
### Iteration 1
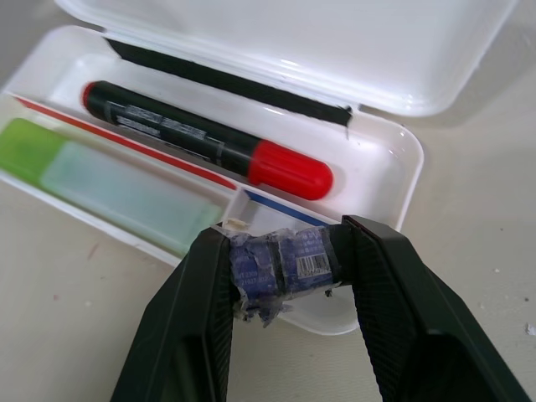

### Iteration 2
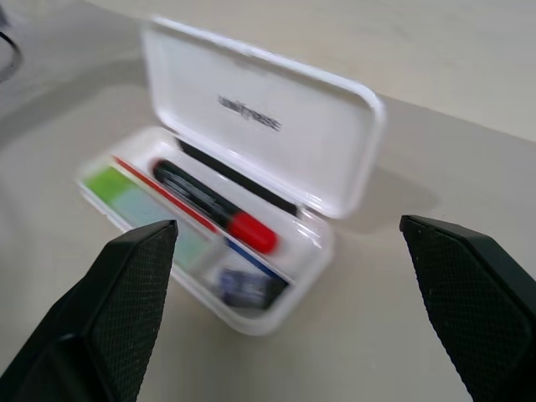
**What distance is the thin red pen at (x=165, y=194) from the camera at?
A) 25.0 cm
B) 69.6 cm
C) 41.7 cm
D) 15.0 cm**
A) 25.0 cm

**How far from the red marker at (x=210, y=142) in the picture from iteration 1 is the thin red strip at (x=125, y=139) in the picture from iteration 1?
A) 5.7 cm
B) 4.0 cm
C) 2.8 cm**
B) 4.0 cm

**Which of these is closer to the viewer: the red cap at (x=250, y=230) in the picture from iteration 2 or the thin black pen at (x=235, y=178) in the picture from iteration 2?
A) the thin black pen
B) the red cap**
B) the red cap

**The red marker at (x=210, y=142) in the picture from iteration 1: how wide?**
1.7 cm

